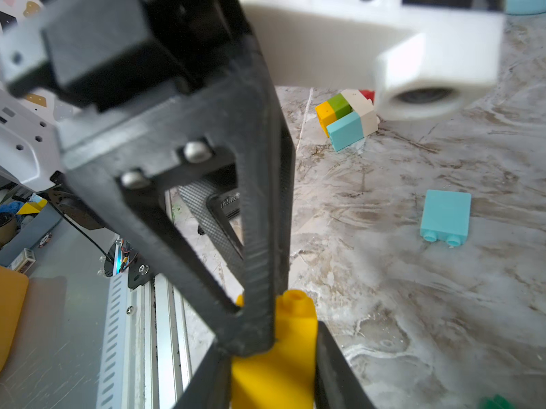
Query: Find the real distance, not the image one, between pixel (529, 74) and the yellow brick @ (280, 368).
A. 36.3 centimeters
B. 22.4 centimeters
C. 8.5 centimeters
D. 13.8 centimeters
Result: A
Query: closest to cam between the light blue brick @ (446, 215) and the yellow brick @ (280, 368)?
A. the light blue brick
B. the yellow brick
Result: B
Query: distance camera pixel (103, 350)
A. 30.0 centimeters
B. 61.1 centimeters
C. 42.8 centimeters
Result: A
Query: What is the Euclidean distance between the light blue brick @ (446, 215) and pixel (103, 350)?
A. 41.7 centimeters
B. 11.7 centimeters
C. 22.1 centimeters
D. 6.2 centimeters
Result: A
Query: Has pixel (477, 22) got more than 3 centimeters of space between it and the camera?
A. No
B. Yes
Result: B
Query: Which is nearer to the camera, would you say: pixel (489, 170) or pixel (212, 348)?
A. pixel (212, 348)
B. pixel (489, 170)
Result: A
